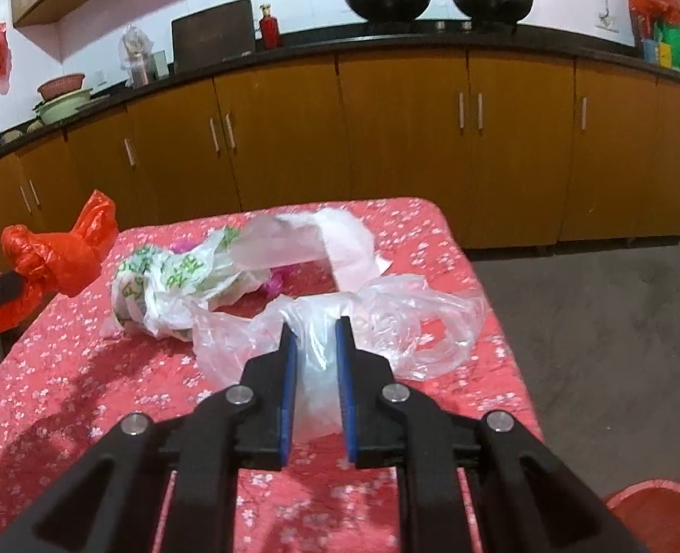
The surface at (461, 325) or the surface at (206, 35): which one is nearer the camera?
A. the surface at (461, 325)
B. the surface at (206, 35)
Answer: A
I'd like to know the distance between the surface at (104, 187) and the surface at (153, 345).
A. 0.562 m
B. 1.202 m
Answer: B
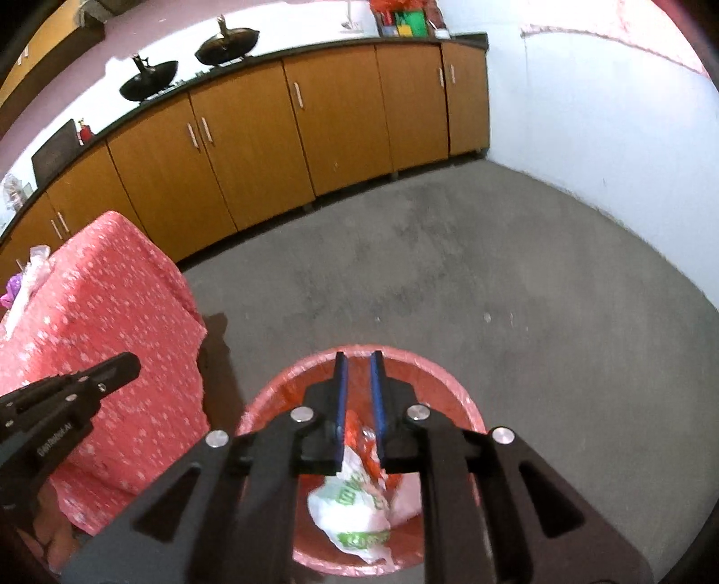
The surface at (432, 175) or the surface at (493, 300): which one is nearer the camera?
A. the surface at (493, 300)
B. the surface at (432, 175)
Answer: A
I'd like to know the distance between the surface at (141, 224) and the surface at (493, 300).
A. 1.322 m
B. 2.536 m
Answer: A
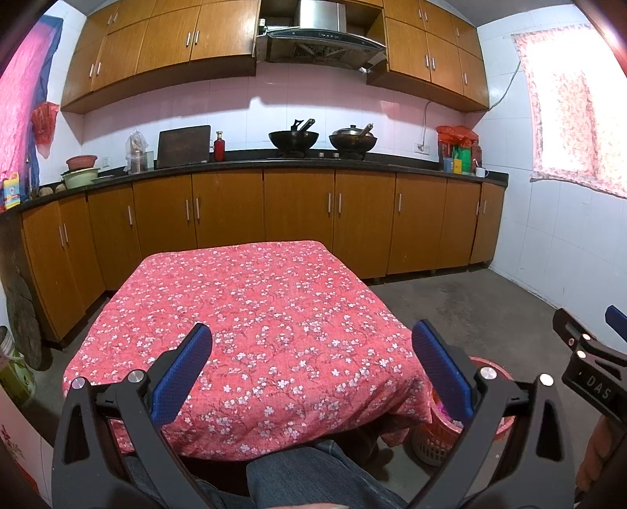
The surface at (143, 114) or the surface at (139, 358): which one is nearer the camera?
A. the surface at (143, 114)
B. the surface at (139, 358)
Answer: B
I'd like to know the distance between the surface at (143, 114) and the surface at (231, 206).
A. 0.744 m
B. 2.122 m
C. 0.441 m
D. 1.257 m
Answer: D
